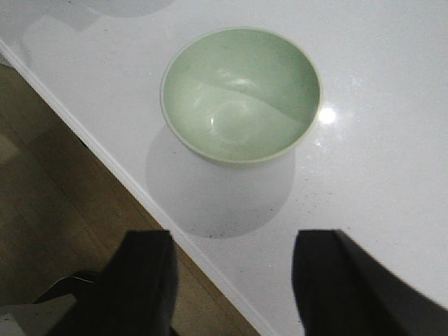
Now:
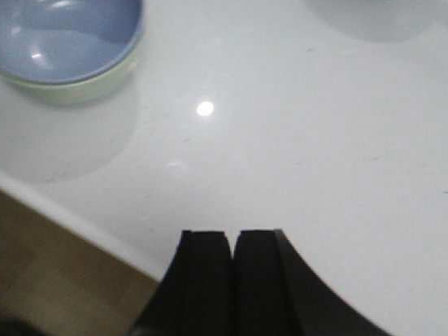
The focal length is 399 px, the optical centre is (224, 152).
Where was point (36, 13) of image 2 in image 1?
[215, 87]
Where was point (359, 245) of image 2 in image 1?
out of view
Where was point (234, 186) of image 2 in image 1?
hidden
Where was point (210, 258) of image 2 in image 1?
on the gripper
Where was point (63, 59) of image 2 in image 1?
[230, 134]
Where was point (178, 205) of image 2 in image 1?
hidden
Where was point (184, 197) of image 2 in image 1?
hidden
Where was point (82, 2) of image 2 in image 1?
[259, 81]
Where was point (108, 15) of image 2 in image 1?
[282, 98]
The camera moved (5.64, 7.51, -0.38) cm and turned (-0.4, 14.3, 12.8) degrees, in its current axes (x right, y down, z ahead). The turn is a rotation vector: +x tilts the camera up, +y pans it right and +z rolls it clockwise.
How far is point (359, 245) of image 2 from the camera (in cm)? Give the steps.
Match in image 1: out of view, so can't triangulate
Depth by eye ≈ 33.8 cm
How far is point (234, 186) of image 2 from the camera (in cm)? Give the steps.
Match in image 1: hidden, so can't triangulate
Depth by eye ≈ 35.0 cm
